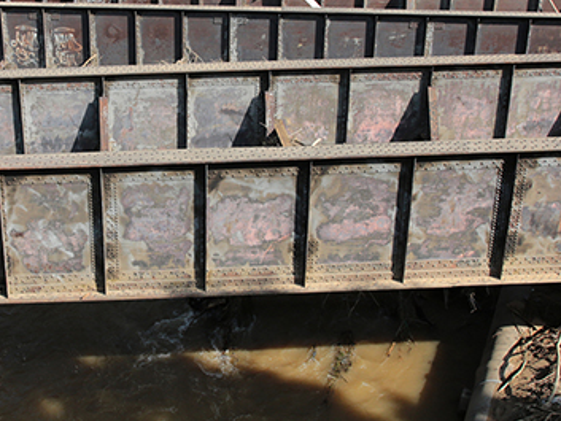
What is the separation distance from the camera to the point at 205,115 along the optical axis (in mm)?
8803

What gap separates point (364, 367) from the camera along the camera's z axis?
8.37 m

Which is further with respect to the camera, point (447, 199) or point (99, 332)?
point (99, 332)

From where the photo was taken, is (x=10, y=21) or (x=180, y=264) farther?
(x=10, y=21)

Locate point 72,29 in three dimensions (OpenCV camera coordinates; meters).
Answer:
(-3.17, -2.77, 11.32)

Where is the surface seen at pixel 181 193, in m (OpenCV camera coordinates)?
(-0.83, -0.15, 6.47)

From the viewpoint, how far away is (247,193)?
6.57 m

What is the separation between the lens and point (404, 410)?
25.8ft

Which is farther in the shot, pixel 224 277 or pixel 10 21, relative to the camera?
pixel 10 21

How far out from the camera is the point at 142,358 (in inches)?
328

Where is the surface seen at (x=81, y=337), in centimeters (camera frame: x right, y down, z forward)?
(-222, 143, 854)

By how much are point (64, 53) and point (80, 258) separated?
232 inches

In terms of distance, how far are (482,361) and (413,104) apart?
2968mm

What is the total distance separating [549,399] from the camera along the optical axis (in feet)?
23.6

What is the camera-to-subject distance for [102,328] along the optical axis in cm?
870

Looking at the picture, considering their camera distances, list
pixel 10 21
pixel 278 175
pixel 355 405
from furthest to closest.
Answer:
pixel 10 21, pixel 355 405, pixel 278 175

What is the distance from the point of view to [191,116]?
874 centimetres

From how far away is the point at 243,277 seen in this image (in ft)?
22.4

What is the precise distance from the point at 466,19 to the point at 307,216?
5874 mm

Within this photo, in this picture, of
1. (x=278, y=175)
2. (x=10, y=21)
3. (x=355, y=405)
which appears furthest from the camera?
(x=10, y=21)

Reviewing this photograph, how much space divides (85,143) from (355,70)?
320 centimetres

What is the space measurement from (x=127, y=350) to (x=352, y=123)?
3612 millimetres

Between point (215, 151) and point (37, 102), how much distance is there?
309 centimetres
